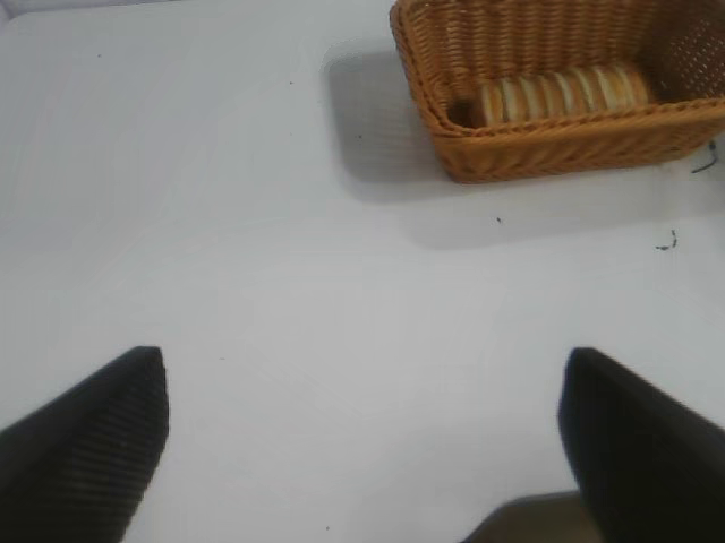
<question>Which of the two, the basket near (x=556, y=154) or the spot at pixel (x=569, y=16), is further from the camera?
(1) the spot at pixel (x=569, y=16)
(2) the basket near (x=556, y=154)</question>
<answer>1</answer>
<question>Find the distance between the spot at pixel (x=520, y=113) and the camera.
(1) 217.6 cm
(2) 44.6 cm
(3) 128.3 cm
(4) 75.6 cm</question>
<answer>2</answer>
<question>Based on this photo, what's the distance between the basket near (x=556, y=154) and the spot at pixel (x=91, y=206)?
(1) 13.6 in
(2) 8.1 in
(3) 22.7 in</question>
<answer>1</answer>
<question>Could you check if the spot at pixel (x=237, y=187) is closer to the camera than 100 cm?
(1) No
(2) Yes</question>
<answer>2</answer>
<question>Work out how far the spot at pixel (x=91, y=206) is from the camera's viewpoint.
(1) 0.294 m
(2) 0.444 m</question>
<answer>2</answer>
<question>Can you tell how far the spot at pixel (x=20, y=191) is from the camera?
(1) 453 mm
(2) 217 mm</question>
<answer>1</answer>
